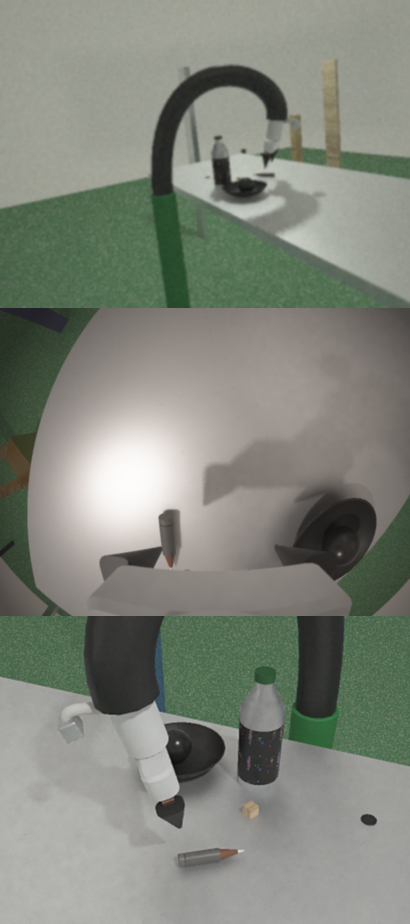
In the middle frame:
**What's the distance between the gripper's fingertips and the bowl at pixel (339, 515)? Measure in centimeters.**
It measures 18.3 centimeters.

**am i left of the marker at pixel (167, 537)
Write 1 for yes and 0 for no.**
0

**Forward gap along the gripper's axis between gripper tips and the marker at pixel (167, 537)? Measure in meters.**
The marker at pixel (167, 537) is 0.047 meters ahead.

